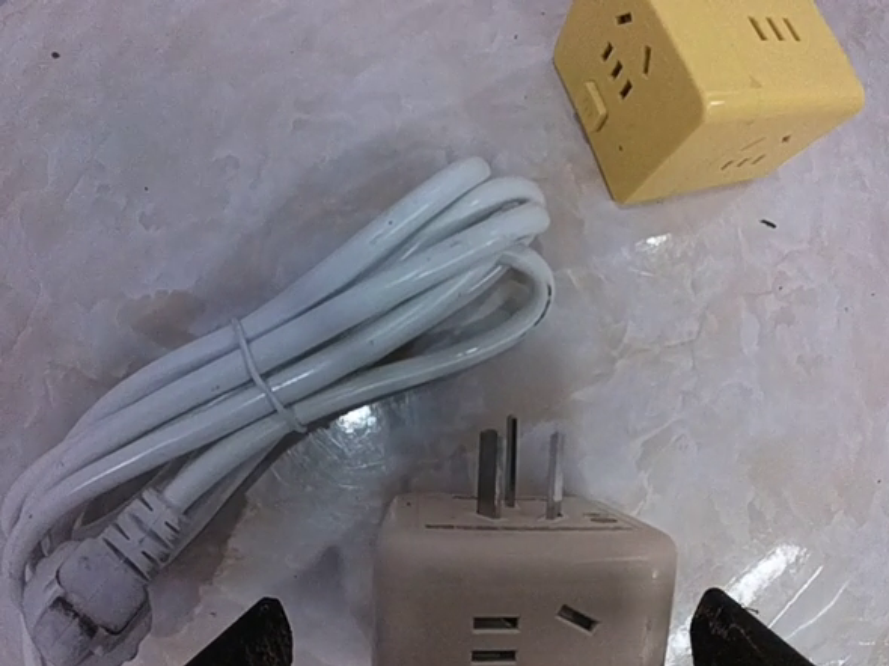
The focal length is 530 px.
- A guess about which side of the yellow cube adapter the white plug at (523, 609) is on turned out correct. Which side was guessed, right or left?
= left
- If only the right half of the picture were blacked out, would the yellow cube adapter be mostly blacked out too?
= yes
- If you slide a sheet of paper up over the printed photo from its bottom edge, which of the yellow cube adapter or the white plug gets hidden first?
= the white plug
